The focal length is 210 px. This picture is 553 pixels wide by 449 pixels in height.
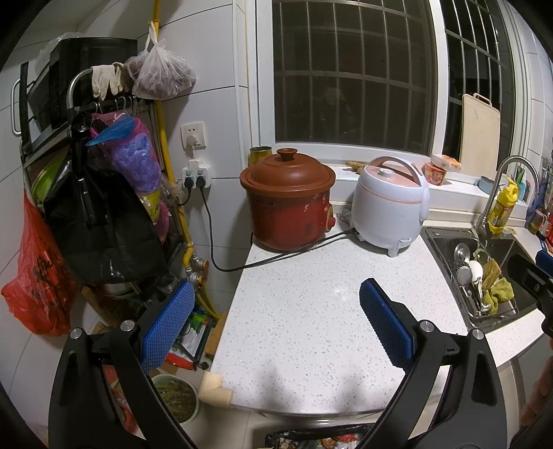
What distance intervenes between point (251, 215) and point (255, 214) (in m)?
0.025

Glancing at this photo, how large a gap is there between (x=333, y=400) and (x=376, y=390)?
74 millimetres

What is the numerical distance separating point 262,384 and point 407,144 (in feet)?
2.734

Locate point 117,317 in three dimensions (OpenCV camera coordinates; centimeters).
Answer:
(-74.0, 42.8, 70.4)

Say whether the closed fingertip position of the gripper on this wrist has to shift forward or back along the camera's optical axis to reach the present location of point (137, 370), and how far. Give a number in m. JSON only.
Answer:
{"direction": "back", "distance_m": 0.086}

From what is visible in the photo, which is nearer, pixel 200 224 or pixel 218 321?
pixel 200 224

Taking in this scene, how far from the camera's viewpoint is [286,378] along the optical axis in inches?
10.77

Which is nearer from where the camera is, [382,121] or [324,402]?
[324,402]

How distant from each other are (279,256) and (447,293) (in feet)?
1.435

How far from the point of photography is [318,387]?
0.257 meters

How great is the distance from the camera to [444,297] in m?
0.364

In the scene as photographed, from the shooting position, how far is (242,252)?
84.1 centimetres

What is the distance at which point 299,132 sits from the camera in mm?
685

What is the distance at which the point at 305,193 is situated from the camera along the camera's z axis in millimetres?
429

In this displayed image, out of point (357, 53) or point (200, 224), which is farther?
point (200, 224)

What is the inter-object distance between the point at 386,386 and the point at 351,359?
8.4 centimetres

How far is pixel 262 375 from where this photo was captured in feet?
0.918

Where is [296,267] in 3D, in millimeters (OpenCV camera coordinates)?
(42, 100, 493)

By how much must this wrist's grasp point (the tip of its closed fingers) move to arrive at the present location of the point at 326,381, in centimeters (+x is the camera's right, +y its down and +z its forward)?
(7.7, 21.3, 13.3)

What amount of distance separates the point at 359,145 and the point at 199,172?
1.814 ft

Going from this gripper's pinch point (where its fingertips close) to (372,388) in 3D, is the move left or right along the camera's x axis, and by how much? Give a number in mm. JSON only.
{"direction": "right", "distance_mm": 150}

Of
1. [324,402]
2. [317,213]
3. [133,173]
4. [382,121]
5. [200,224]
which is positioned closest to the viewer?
[324,402]

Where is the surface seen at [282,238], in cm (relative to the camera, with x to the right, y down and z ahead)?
(1.1, 3.1, 50.2)

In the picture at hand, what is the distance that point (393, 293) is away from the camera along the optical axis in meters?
0.402

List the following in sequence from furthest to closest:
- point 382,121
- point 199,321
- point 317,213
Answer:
1. point 199,321
2. point 382,121
3. point 317,213

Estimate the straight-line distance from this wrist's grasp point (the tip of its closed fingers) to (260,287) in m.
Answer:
0.331

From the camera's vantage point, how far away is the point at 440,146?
1.940 feet
